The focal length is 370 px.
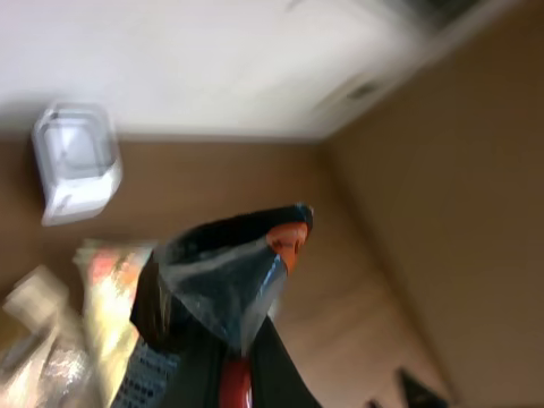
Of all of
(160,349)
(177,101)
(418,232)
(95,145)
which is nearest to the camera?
(160,349)

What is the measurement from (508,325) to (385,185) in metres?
0.442

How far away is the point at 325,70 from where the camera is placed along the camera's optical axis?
29.08 inches

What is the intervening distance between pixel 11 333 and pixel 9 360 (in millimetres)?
28

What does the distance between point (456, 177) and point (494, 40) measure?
1.062 feet

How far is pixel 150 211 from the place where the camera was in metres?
0.579

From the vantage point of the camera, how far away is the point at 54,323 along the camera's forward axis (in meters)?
0.392

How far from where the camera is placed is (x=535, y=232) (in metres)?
0.864

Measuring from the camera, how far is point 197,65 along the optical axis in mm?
542

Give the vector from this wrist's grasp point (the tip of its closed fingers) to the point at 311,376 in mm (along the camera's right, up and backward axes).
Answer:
(77, -271, -560)

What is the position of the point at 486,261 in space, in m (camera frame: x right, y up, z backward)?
(0.513, -0.138, -0.928)

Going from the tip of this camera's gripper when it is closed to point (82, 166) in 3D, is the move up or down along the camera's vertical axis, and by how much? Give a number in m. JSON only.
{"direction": "up", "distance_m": 0.083}

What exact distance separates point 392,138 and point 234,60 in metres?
0.625

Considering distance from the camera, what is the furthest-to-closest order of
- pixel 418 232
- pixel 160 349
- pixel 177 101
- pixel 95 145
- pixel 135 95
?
pixel 418 232, pixel 177 101, pixel 135 95, pixel 95 145, pixel 160 349

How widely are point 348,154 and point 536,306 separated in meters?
0.588

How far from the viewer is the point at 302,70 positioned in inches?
27.43

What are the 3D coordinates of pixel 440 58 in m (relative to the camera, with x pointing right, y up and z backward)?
(0.420, 0.366, -0.960)

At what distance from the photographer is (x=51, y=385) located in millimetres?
357

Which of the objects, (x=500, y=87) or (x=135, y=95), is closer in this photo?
(x=135, y=95)

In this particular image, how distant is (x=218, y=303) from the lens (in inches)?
3.22

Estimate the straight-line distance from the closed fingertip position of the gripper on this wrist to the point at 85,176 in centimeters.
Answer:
43.3

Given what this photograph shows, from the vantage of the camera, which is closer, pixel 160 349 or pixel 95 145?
pixel 160 349

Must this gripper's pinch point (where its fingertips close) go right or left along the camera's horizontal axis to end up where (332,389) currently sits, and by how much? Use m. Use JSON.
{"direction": "right", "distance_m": 0.118}

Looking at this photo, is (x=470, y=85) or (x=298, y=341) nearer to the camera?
(x=298, y=341)

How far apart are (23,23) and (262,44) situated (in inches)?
12.87

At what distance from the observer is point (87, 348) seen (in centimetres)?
41.5

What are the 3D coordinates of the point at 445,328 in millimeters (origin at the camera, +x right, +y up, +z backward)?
(447, -321, -990)
